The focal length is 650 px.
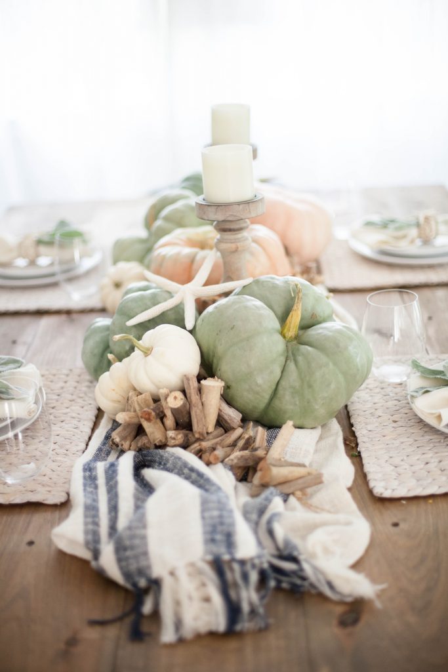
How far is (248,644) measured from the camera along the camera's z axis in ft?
2.63

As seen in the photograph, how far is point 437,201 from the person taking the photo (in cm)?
242

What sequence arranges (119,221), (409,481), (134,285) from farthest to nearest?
(119,221), (134,285), (409,481)

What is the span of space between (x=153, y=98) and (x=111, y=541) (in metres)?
3.64

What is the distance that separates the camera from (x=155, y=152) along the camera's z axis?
13.9 ft

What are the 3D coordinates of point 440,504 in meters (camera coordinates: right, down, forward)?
(0.33, 0.26, 1.00)

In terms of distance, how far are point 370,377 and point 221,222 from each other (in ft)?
1.47

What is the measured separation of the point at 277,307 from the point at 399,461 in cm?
35

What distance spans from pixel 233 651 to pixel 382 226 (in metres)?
1.52

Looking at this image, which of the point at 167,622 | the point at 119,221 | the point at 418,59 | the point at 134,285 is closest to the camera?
the point at 167,622

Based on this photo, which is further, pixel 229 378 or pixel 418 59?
pixel 418 59

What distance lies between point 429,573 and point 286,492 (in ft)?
0.79

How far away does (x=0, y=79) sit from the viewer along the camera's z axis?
4020mm

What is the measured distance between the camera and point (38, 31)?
3.86 metres

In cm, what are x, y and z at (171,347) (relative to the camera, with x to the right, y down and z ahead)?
(-9, 2, 114)

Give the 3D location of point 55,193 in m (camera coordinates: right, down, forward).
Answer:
(-1.12, -0.95, 4.34)

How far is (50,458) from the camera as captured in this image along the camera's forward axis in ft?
3.87

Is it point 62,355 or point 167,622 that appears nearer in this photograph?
point 167,622

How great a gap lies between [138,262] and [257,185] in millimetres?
499

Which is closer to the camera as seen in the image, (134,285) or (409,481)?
(409,481)

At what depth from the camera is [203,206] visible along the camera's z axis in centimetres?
129

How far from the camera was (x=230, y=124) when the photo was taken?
5.50ft

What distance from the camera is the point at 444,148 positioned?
4090 mm
